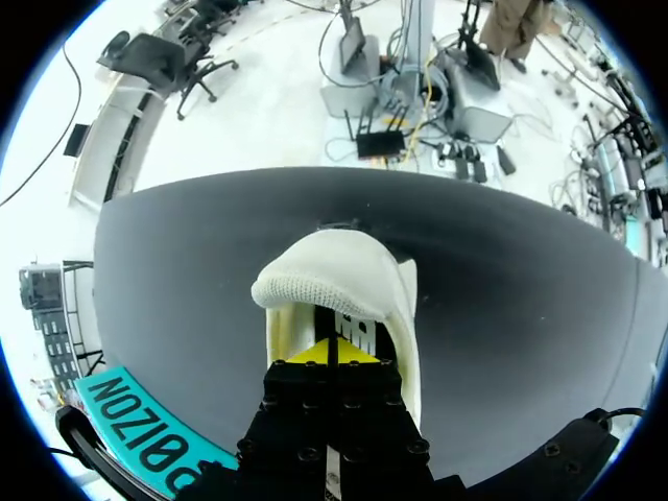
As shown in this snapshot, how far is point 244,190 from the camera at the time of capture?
0.672 feet

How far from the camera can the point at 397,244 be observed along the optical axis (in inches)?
6.73

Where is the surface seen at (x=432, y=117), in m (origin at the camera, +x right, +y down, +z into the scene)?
(0.407, -0.578, 0.720)

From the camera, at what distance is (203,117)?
1212 millimetres

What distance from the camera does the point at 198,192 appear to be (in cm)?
22.1

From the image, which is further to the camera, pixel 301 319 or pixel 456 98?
pixel 456 98

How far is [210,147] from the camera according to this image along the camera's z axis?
3.816 ft

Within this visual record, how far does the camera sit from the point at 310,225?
0.613 feet

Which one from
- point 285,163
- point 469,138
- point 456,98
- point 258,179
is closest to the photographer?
point 258,179

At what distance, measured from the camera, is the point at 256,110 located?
110.1 centimetres

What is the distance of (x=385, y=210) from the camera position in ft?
0.573

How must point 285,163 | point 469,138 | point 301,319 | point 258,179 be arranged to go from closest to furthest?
point 301,319, point 258,179, point 469,138, point 285,163

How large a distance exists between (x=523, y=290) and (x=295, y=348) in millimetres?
196

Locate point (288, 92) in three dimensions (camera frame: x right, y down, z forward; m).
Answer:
(-0.284, -1.007, 1.062)

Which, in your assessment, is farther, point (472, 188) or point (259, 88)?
point (259, 88)

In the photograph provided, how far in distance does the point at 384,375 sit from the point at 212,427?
31.4cm

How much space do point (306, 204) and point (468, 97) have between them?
829 millimetres

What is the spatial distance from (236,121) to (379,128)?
943 mm

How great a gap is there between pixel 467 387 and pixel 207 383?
29.2cm

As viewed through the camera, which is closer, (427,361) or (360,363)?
(360,363)

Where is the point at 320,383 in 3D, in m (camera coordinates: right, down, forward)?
(-0.005, 0.046, 0.071)

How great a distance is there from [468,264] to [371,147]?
797 millimetres

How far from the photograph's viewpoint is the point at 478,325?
0.153 meters
